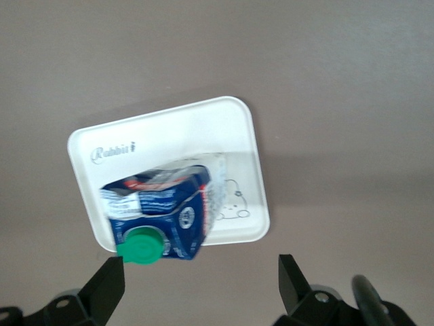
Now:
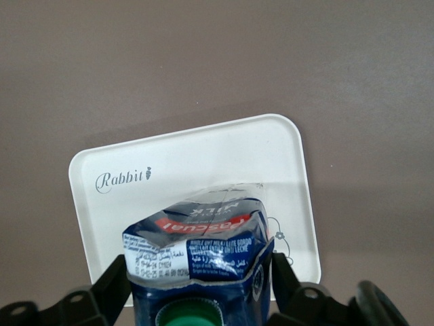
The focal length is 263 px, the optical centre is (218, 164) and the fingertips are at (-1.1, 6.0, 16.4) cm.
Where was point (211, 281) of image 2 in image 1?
[152, 215]
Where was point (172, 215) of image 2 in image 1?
[140, 178]
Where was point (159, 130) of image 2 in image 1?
[139, 111]
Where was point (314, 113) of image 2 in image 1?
[262, 94]
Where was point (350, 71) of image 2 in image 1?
[290, 58]
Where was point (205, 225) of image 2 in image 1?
[159, 184]
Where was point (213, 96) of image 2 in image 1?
[180, 81]
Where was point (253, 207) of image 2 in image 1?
[194, 171]
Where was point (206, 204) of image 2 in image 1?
[167, 170]
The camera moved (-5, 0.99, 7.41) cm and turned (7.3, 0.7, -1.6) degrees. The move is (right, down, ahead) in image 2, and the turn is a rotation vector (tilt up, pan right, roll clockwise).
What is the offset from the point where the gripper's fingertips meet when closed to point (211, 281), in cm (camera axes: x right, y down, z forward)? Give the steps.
Match in image 1: (152, 215)
Lens distortion: small
Without the rotation = (152, 215) rotated by (-7.3, -0.7, 1.6) degrees = (144, 249)
Shift in x = 144 - 211 = -67 px
Pixels from centre = 144 - 218 = -74 px
Depth = (focal length * move right - pixels from centre * move ahead) / shift = (263 * (-5) - (-74) * 7.41) / (-67) = (-1315 - (-548.34)) / (-67) = -766.66 / (-67) = 11.4 cm
Right of the camera = (x - centre x) * depth / focal length = (211 - 218) * 11.4 / 263 = -0.3 cm
Down from the camera = (y - centre y) * depth / focal length = (281 - 164) * 11.4 / 263 = 5.1 cm
From the fingertips = (right, down, depth) - fingertips = (-0.3, 5.1, 11.4) - (-1.1, 6.0, 16.4) = (0.8, -0.9, -5.0) cm
Would the fingertips close on that exact spot? maybe
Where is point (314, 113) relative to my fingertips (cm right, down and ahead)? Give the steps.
Match in image 1: (262, 94)
Lens distortion: small
Without the rotation = (262, 94) rotated by (-7.3, -0.7, 1.6) degrees = (259, 130)
Shift in x = 259 - 314 = -55 px
Pixels from centre = 259 - 218 = 41 px
Depth = (focal length * move right - pixels from centre * move ahead) / shift = (263 * (-5) - 41 * 7.41) / (-55) = (-1315 - 303.81) / (-55) = -1618.81 / (-55) = 29.4 cm
Right of the camera = (x - centre x) * depth / focal length = (314 - 218) * 29.4 / 263 = 10.7 cm
Down from the camera = (y - centre y) * depth / focal length = (113 - 164) * 29.4 / 263 = -5.7 cm
From the fingertips = (right, down, depth) - fingertips = (10.7, -5.7, 29.4) - (-1.1, 6.0, 16.4) = (11.8, -11.7, 13.0) cm
Would the fingertips close on that exact spot? no
